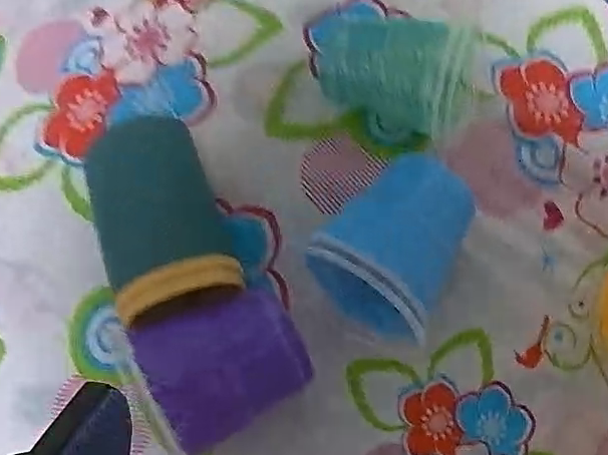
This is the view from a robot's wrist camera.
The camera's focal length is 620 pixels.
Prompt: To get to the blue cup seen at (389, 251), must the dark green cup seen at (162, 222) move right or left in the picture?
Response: right

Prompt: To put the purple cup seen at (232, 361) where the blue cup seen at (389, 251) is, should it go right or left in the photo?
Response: right

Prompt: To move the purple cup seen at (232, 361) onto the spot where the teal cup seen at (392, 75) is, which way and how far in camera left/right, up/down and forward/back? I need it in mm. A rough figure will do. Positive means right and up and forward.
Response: (70, 137, 67)

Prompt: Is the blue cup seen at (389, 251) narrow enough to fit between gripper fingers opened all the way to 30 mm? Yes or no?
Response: no

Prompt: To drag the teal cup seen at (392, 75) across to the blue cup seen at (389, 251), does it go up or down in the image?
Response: down

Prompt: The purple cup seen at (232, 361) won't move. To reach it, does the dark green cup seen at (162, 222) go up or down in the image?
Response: down

